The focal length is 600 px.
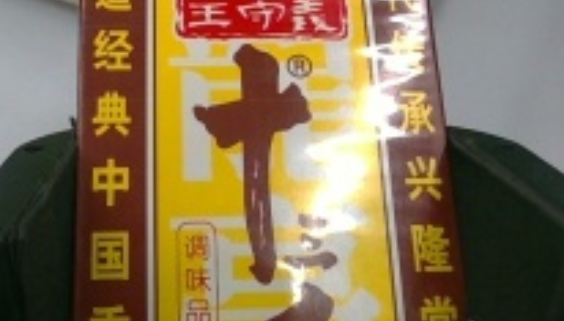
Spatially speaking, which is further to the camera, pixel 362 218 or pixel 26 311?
pixel 362 218

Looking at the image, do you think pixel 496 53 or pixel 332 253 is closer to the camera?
pixel 332 253

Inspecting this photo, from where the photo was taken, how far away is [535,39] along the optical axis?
0.867 ft

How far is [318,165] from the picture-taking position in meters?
0.085

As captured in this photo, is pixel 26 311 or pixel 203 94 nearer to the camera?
pixel 26 311

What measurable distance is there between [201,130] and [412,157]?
30 mm

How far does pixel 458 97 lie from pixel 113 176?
185mm

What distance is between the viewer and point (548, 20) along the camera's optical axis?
27.4 cm

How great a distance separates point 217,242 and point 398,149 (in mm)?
29

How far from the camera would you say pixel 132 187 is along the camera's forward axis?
8.0 cm

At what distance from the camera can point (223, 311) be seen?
0.077 m

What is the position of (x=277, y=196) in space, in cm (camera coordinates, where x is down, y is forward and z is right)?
(0.5, 8.3, -0.1)

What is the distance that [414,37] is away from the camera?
94mm

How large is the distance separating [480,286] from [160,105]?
0.051 metres

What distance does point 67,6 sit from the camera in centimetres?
25.7

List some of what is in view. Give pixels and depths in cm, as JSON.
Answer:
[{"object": "seasoning box", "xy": [275, 168], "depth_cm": 8.4}]

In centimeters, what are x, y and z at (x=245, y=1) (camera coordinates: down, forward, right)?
(-2.4, 9.1, -0.6)

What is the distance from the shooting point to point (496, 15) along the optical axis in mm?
273
